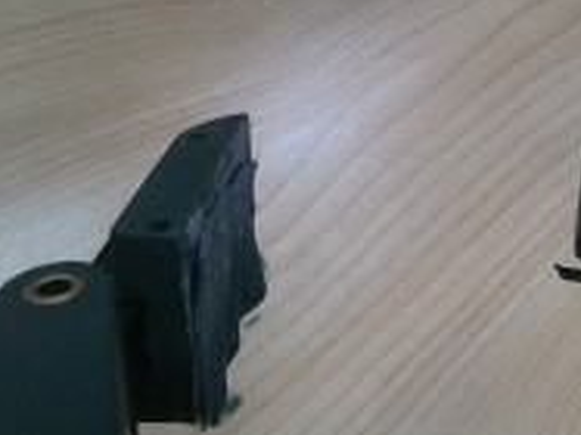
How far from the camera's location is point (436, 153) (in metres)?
0.21

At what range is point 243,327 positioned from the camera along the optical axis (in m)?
0.16

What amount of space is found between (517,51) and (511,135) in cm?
3.9

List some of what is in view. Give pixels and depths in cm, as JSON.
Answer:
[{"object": "desk", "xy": [7, 20], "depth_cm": 17.0}]

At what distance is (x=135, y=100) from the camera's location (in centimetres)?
17.5

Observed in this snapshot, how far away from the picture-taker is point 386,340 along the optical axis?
0.18 m

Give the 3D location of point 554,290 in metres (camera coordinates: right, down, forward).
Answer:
(0.082, 0.022, 0.204)

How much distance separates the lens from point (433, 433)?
172mm

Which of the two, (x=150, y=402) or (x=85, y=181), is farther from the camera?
(x=85, y=181)

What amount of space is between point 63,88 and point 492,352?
0.13 m

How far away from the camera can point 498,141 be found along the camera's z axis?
0.716 feet

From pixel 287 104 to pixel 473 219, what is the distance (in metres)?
0.07

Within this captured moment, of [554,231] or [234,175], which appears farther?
[554,231]

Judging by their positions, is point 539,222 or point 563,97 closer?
point 539,222

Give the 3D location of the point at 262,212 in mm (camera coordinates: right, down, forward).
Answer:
(-7, -2, 176)

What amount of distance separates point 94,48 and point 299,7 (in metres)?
0.07

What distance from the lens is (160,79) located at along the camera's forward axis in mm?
180

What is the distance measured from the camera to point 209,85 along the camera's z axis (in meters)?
0.18
